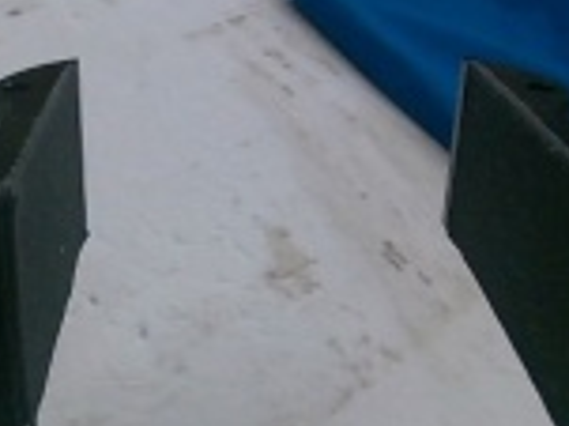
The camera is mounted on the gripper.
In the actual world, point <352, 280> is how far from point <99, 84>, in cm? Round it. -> 9
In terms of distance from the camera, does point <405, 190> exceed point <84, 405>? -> Yes
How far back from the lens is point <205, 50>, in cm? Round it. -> 26
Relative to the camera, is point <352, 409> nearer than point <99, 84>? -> Yes
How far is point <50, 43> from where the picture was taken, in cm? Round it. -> 25
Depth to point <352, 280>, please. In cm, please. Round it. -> 22
